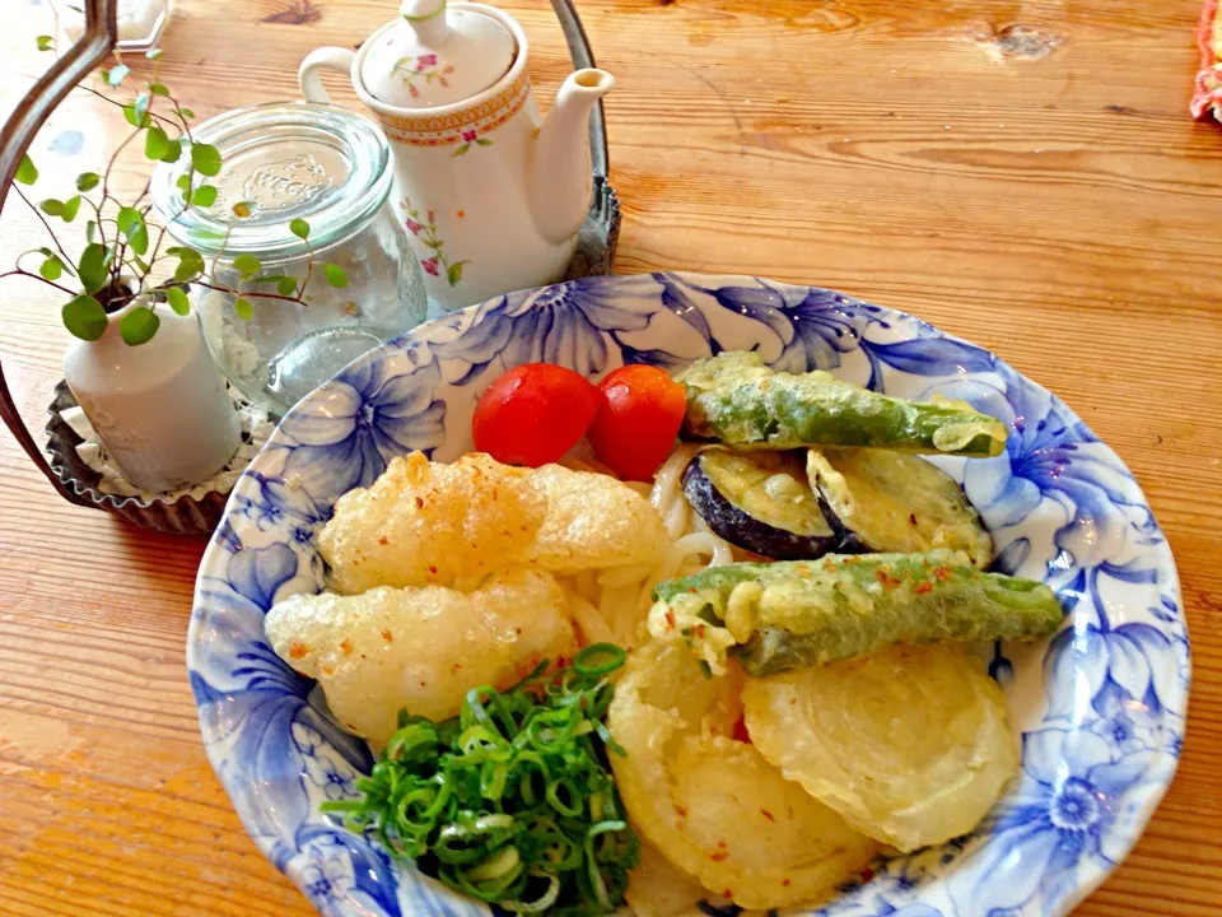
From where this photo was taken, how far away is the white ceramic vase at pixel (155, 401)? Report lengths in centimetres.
Estimated at 41.4 centimetres.
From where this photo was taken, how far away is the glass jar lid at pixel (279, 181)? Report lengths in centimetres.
Estimated at 43.5 centimetres.
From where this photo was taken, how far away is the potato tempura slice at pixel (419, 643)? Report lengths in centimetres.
Estimated at 35.0 centimetres.
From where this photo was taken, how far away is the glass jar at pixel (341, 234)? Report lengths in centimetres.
Estimated at 42.1 centimetres.
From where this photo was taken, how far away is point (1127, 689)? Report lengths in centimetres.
Estimated at 34.9 centimetres.
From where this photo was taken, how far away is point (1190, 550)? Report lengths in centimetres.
Estimated at 42.0 centimetres.
